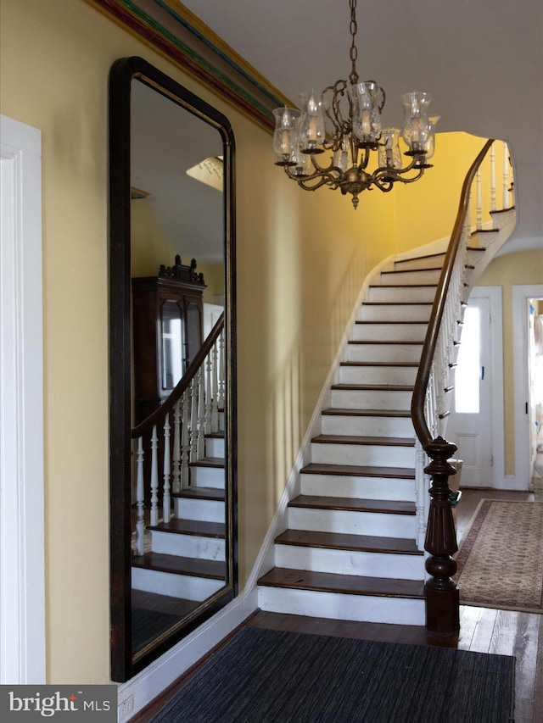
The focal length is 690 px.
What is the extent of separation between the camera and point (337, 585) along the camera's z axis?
12.9ft

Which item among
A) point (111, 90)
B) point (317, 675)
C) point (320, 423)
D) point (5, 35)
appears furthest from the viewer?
point (320, 423)

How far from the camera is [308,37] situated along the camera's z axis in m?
3.31

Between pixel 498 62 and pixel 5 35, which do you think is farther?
pixel 498 62

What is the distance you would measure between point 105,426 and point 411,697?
67.8 inches

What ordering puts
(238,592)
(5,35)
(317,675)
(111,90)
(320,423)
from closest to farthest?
(5,35) < (111,90) < (317,675) < (238,592) < (320,423)

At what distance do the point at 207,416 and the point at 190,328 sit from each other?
0.46 meters

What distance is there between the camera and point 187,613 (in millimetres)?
3191

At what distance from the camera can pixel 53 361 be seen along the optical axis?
236cm

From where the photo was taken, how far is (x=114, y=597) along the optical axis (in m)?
2.62

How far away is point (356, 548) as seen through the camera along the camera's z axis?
404 cm

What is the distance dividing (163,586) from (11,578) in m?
0.91

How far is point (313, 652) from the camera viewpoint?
3.38 meters

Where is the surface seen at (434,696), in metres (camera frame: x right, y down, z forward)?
(0.69, 1.42, 2.91)

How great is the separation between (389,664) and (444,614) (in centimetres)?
51

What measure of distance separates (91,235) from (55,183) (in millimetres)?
241

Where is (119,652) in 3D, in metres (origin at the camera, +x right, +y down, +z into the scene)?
(-0.58, 1.10, 2.61)

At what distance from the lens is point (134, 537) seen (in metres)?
2.73

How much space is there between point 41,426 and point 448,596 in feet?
7.77

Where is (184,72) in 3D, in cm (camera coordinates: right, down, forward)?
(-41, -136, 323)

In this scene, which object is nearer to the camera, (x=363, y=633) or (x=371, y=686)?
(x=371, y=686)

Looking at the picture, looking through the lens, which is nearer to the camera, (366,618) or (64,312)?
(64,312)

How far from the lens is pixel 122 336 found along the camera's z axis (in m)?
2.61
